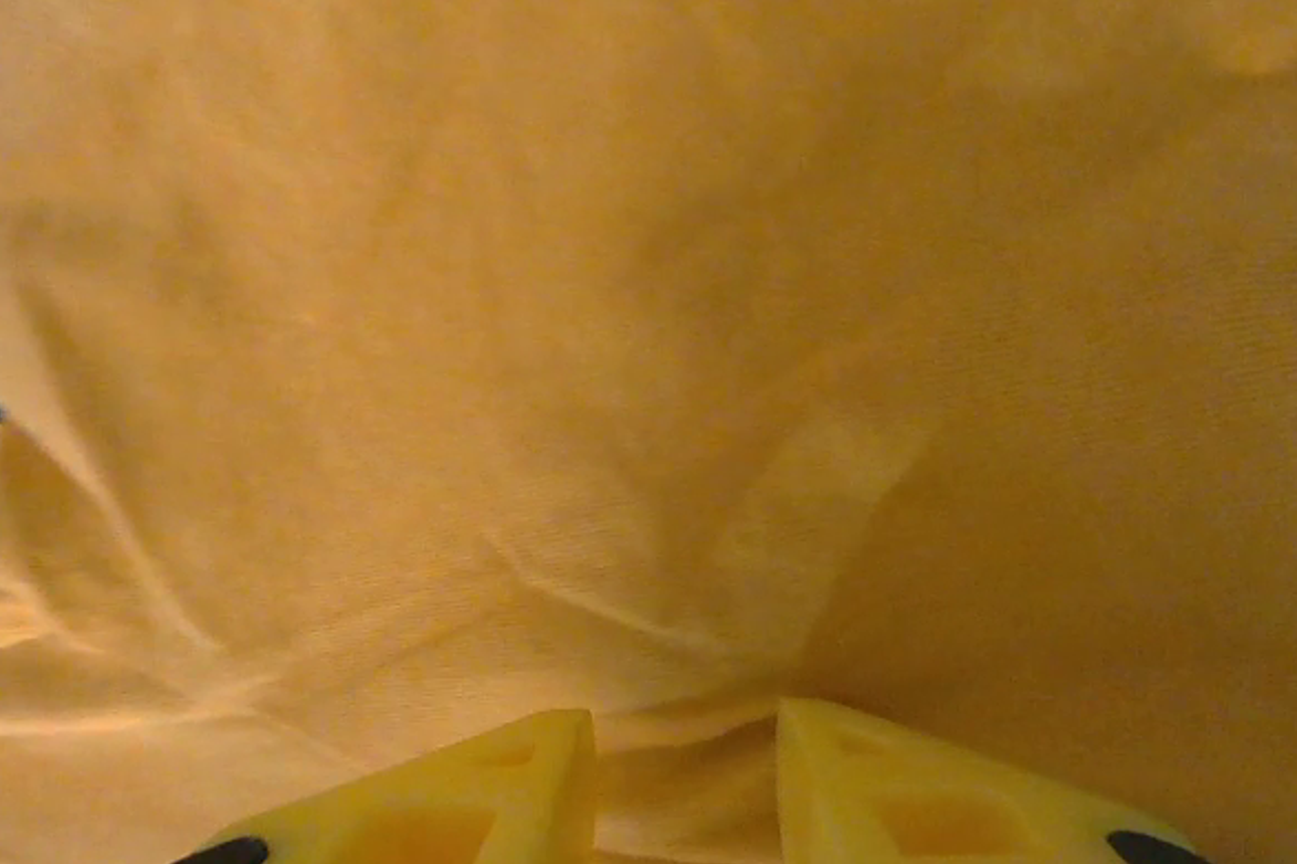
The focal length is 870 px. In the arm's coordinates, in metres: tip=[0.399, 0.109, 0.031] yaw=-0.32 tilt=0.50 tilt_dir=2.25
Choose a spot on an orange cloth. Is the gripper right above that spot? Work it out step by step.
Orange cloth: pixel (657, 308)
Going straight down, the gripper lands at: (723, 700)
Error right in the picture: about -0.007 m
Error up in the picture: about 0.046 m
Picture right, in the arm's axes = (cos(yaw), sin(yaw)) = (cos(-0.32), sin(-0.32)) = (0.949, -0.315)
Picture up, in the arm's axes = (-sin(yaw), cos(yaw)) = (0.315, 0.949)
Move = error right * picture right + error up * picture up = -0.007 * (0.949, -0.315) + 0.046 * (0.315, 0.949) = (0.008, 0.046) m
Goal = tip + move = (0.399, 0.109) + (0.008, 0.046) = (0.407, 0.155) m
Distance to move = sqrt(0.008^2 + 0.046^2) = 0.047 m
Lined up (within 0.02 m)? 0.047 >= 0.02, so no
